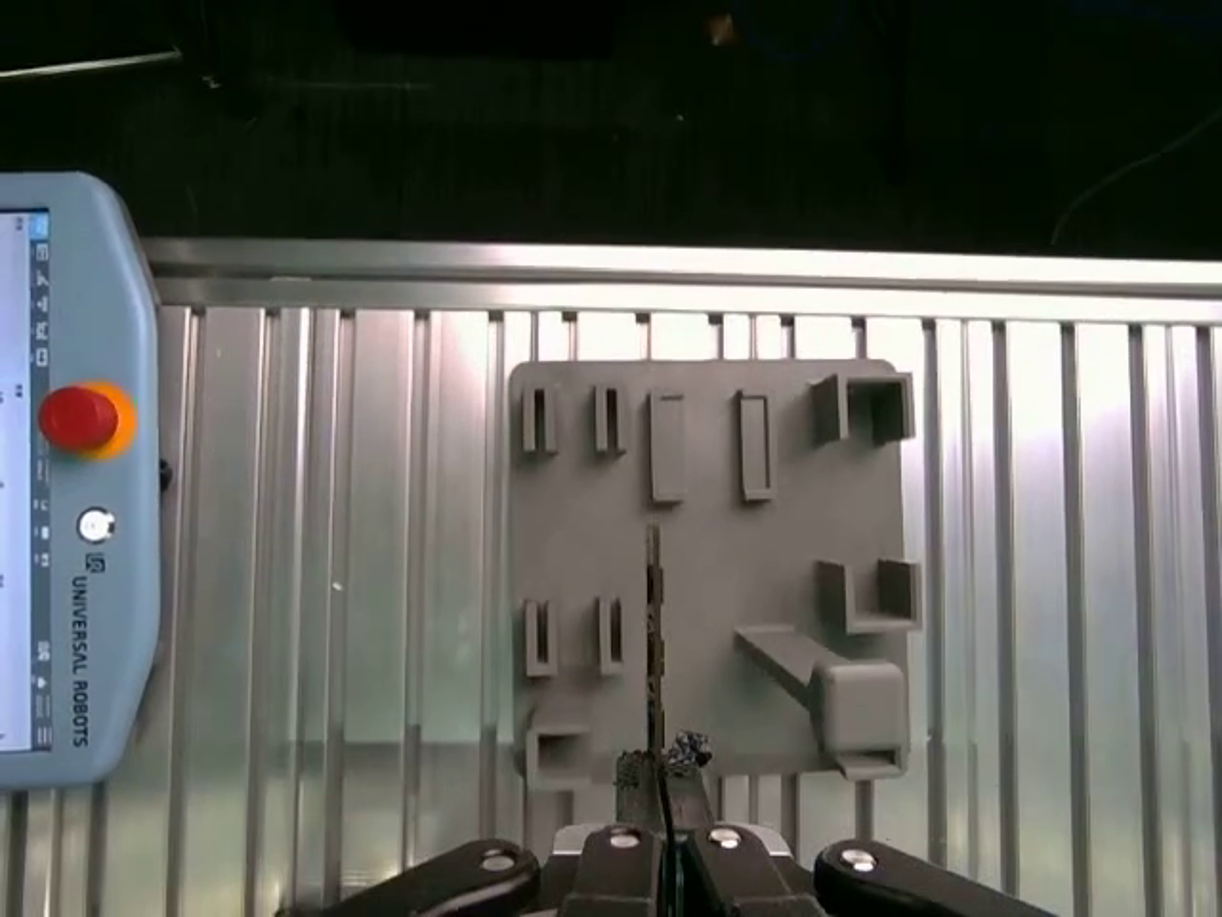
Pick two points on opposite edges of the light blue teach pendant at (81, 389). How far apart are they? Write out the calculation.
Real size ≈ 29.2 cm
Edge pixels: (81, 172), (81, 784)
Size in pixels = 784 - 172 = 612 px
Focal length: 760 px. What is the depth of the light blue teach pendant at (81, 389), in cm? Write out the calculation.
Distance = focal length · real size / size in pixels = 760 · 29.2 / 612 = 36.3 cm
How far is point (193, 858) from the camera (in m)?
0.384
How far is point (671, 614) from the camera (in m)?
0.394
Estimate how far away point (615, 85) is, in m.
1.219
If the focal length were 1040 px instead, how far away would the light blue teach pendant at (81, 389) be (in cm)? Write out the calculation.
Distance = focal length · real size / size in pixels = 1040 · 29.2 / 612 = 49.6 cm
